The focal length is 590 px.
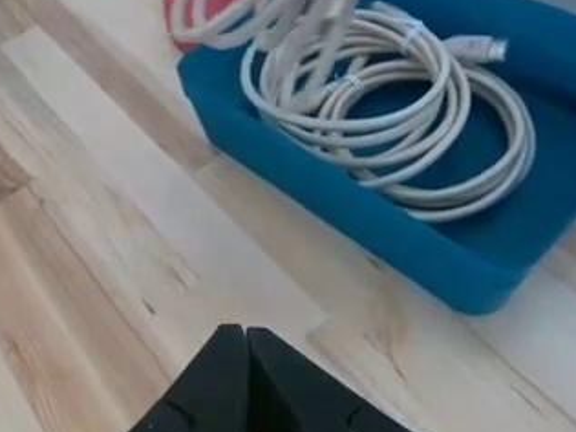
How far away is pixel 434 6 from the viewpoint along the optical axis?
45.7 centimetres

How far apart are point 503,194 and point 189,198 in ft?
0.662

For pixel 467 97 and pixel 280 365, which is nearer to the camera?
pixel 280 365

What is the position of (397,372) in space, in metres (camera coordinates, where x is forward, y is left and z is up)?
(0.339, -0.059, -0.087)

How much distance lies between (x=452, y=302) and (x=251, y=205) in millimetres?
144

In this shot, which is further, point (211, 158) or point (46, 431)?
point (211, 158)

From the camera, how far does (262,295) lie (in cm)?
37.1

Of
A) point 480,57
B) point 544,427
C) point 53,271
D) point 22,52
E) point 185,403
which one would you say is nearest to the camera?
point 185,403

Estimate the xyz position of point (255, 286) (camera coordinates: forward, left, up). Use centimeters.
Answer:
(37.6, 2.2, -4.5)

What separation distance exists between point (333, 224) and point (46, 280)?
197 millimetres

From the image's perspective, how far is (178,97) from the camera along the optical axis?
48.4 cm

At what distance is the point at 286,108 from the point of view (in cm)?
42.9

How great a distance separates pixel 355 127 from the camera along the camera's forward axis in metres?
0.367

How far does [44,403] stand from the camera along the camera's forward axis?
334 millimetres

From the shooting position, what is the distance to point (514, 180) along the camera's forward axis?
387 mm

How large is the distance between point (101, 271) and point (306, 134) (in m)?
0.162

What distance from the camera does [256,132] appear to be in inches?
14.83

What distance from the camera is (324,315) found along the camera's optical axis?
36.2cm

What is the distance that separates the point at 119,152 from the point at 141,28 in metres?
0.154

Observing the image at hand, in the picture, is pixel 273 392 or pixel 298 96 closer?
pixel 273 392

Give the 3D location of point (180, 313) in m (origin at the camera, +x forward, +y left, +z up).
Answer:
(0.366, 0.069, -0.062)

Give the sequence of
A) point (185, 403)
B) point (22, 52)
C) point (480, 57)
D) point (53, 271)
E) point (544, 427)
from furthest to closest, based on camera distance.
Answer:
point (22, 52) > point (480, 57) > point (53, 271) > point (544, 427) > point (185, 403)
